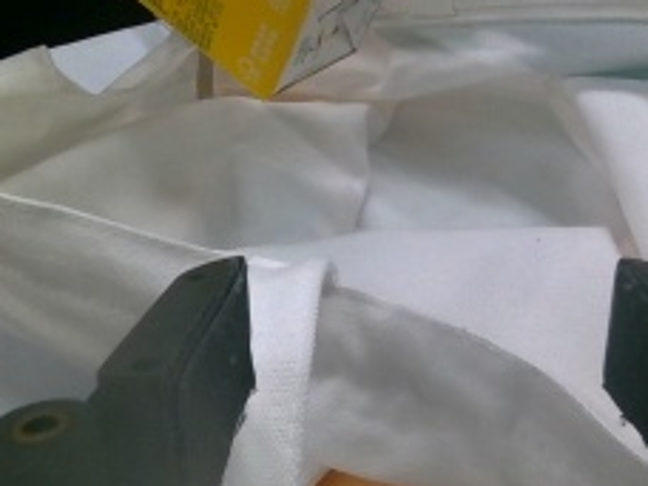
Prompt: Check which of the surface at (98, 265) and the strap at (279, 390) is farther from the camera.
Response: The surface at (98, 265).

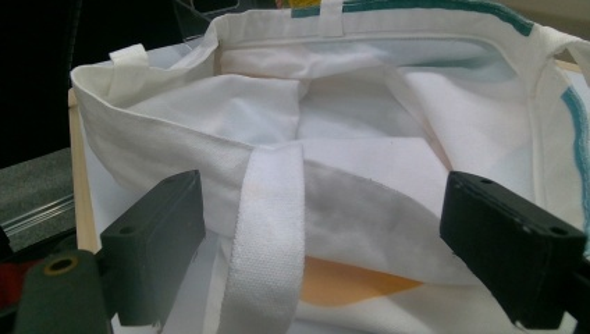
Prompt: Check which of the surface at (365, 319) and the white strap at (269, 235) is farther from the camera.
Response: The surface at (365, 319).

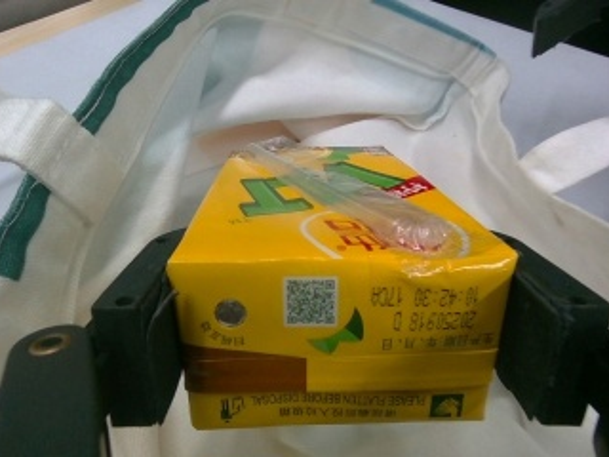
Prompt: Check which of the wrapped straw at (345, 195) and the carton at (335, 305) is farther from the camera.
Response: The wrapped straw.

